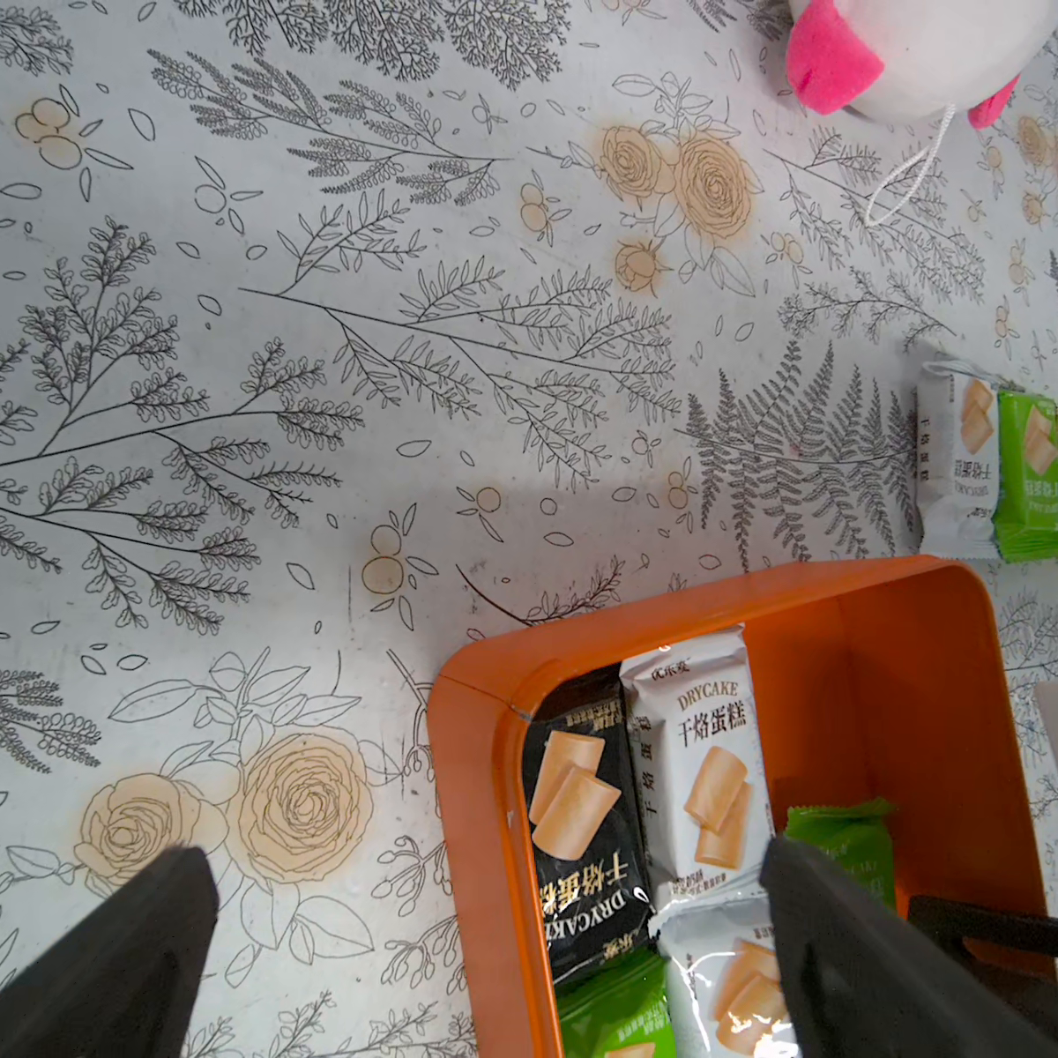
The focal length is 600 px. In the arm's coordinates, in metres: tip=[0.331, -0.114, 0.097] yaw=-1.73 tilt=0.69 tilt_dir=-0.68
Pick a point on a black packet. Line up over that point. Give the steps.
Black packet: pixel (598, 901)
Spot straight below the gripper: (363, 749)
Error right in the picture ≈ 0.059 m
Error up in the picture ≈ -0.037 m
Picture right, in the arm's axes = (cos(yaw), sin(yaw)) = (cos(-1.73), sin(-1.73)) = (-0.159, -0.987)
Picture up, in the arm's axes = (-sin(yaw), cos(yaw)) = (0.987, -0.159)
Move = error right × picture right + error up × picture up = 0.059 × (-0.159, -0.987) + (-0.037) × (0.987, -0.159) = (-0.046, -0.052) m
Target = tip + move = (0.331, -0.114) + (-0.046, -0.052) = (0.285, -0.166) m
Distance to move = √((-0.046)² + (-0.052)²) = 0.069 m
Already lined up (within 0.02 m)? 0.069 ≥ 0.02, so no
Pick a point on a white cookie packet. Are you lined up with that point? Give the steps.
White cookie packet: pixel (726, 1004)
Spot straight below the gripper: (363, 749)
Error right in the picture ≈ 0.104 m
Error up in the picture ≈ -0.072 m
Picture right, in the arm's axes = (cos(yaw), sin(yaw)) = (cos(-1.73), sin(-1.73)) = (-0.159, -0.987)
Picture up, in the arm's axes = (-sin(yaw), cos(yaw)) = (0.987, -0.159)
Move = error right × picture right + error up × picture up = 0.104 × (-0.159, -0.987) + (-0.072) × (0.987, -0.159) = (-0.088, -0.091) m
Target = tip + move = (0.331, -0.114) + (-0.088, -0.091) = (0.243, -0.205) m
Distance to move = √((-0.088)² + (-0.091)²) = 0.127 m
Lined up (within 0.02 m)? 0.127 ≥ 0.02, so no
